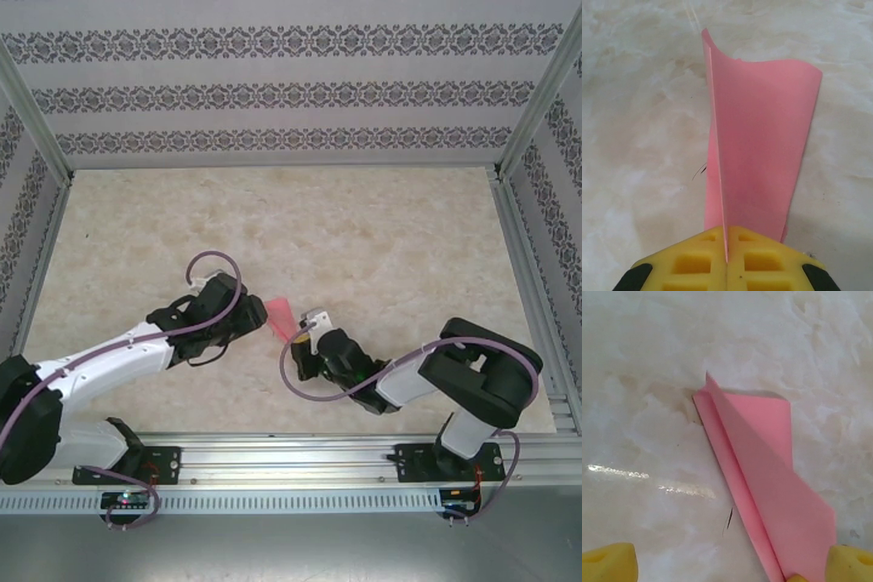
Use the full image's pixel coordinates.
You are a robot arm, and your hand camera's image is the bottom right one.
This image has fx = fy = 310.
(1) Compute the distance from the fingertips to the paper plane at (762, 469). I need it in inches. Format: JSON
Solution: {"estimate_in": 4.0}
